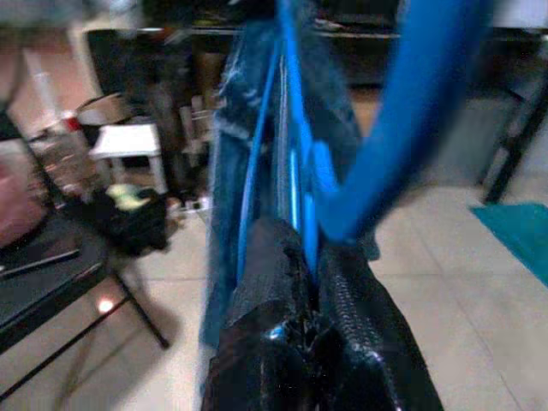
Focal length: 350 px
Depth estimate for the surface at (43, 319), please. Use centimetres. about 65.4 cm
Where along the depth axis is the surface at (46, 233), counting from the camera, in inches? about 32.1 in
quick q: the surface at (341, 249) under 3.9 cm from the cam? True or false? false
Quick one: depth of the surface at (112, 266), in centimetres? about 80.1 cm
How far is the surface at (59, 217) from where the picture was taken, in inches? about 34.0 in
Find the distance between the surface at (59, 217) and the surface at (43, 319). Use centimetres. about 29.5 cm
